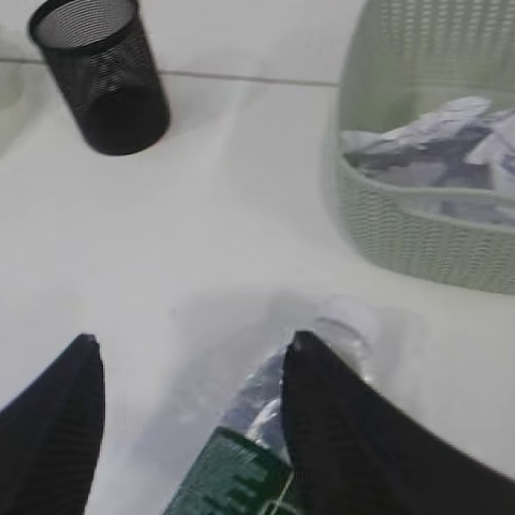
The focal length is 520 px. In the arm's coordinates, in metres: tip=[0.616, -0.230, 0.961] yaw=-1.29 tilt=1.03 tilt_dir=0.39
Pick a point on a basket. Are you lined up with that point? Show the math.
Basket: pixel (423, 54)
Spot straight below the gripper: (239, 458)
Gap right in the picture ≈ 0.154 m
Gap up in the picture ≈ 0.285 m
Picture right, in the arm's axes = (cos(yaw), sin(yaw)) = (cos(-1.29), sin(-1.29)) = (0.277, -0.961)
Picture up, in the arm's axes = (-sin(yaw), cos(yaw)) = (0.961, 0.277)
Move = gap right * picture right + gap up * picture up = 0.154 * (0.277, -0.961) + 0.285 * (0.961, 0.277) = (0.317, -0.069) m
Target = tip + move = (0.616, -0.230) + (0.317, -0.069) = (0.933, -0.299) m
Distance to move = sqrt(0.317^2 + (-0.069)^2) = 0.324 m
Lined up (within 0.02 m)? 0.324 >= 0.02, so no
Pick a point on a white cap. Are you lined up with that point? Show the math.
White cap: pixel (347, 311)
Spot straight below the gripper: (239, 458)
Gap right in the picture ≈ 0.059 m
Gap up in the picture ≈ 0.072 m
Picture right, in the arm's axes = (cos(yaw), sin(yaw)) = (cos(-1.29), sin(-1.29)) = (0.277, -0.961)
Picture up, in the arm's axes = (-sin(yaw), cos(yaw)) = (0.961, 0.277)
Move = gap right * picture right + gap up * picture up = 0.059 * (0.277, -0.961) + 0.072 * (0.961, 0.277) = (0.086, -0.037) m
Target = tip + move = (0.616, -0.230) + (0.086, -0.037) = (0.702, -0.267) m
Distance to move = sqrt(0.086^2 + (-0.037)^2) = 0.094 m
Lined up (within 0.02 m)? 0.094 >= 0.02, so no
